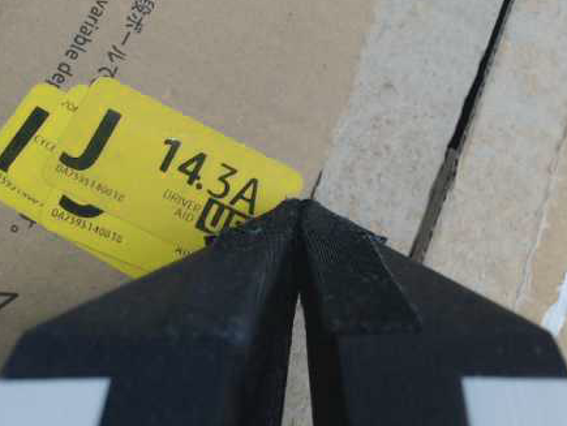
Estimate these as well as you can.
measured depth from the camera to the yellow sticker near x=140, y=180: 17.9 cm
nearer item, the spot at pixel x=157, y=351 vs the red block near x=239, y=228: can't see any red block
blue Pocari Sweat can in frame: no
